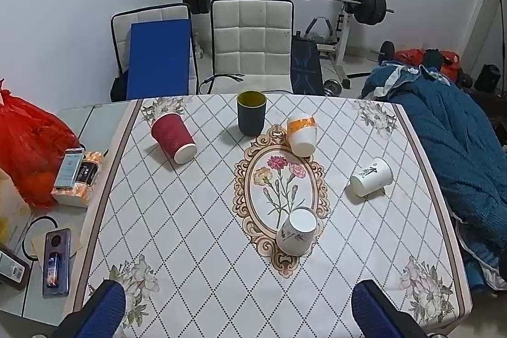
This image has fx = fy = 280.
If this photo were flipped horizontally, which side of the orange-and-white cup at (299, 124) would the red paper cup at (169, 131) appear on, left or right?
right
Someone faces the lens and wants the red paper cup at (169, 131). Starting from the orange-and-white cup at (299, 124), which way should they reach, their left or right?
right
